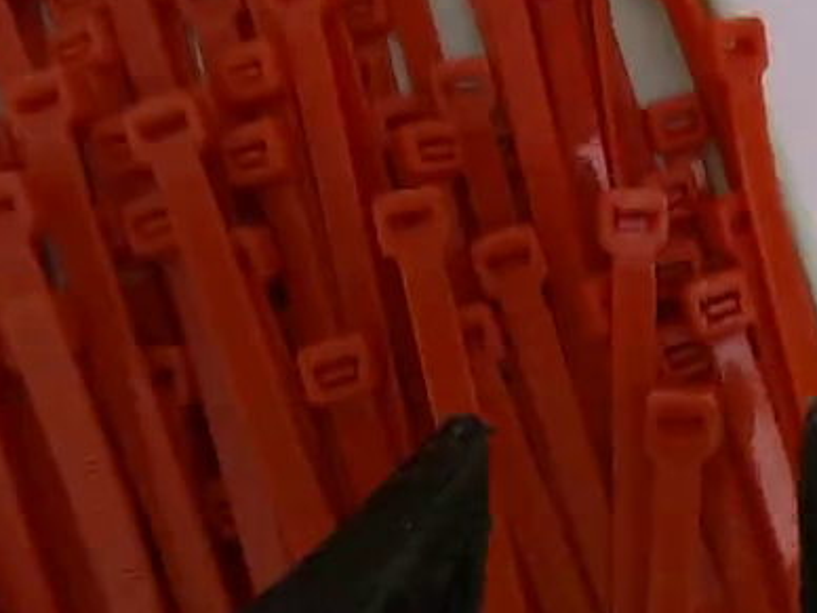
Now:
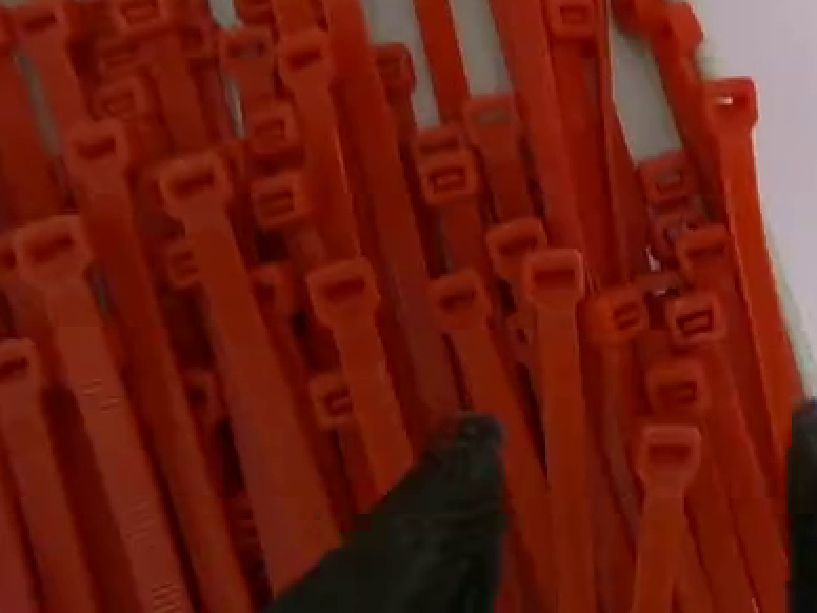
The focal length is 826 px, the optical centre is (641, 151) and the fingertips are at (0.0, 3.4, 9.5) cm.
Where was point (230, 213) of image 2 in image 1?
[205, 162]
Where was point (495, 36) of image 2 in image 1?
out of view
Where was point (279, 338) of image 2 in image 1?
[260, 308]
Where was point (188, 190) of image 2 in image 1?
[157, 135]
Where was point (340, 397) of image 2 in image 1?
[332, 369]
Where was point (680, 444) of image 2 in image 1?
[693, 415]
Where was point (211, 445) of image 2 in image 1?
[181, 430]
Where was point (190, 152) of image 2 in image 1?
[159, 93]
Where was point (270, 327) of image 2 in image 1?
[252, 294]
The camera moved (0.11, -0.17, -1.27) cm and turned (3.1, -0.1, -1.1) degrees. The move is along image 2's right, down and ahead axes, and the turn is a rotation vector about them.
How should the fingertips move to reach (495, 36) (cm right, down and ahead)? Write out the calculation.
In image 1: out of view, so can't triangulate
Estimated depth ≈ 14.5 cm
Right of the camera = (x - centre x) * depth / focal length = (495 - 641) * 14.5 / 826 = -2.6 cm
Down from the camera = (y - centre y) * depth / focal length = (36 - 151) * 14.5 / 826 = -2.0 cm
From the fingertips = (right, down, depth) - fingertips = (-2.6, -2.0, 14.5) - (0.0, 3.4, 9.5) = (-2.6, -5.4, 5.0) cm
If I closed now, would that point be between the fingertips? no
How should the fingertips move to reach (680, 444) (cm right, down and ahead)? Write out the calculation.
In image 1: (693, 415)
Lens distortion: small
Without the rotation = (693, 415) rotated by (-3.1, 0.1, 1.1) degrees = (690, 466)
Disparity in y = 466 - 444 = 22 px
Pixels from centre = 466 - 151 = 315 px
Depth = (focal length * move down - pixels from centre * move ahead) / disparity = (826 * (-0.17) - 315 * (-1.27)) / 22 = (-140.42 - (-400.05)) / 22 = 259.63 / 22 = 11.8 cm
Right of the camera = (x - centre x) * depth / focal length = (680 - 641) * 11.8 / 826 = 0.6 cm
Down from the camera = (y - centre y) * depth / focal length = (444 - 151) * 11.8 / 826 = 4.2 cm
From the fingertips = (right, down, depth) - fingertips = (0.6, 4.2, 11.8) - (0.0, 3.4, 9.5) = (0.6, 0.8, 2.3) cm
If I closed now, would that point be between the fingertips? no
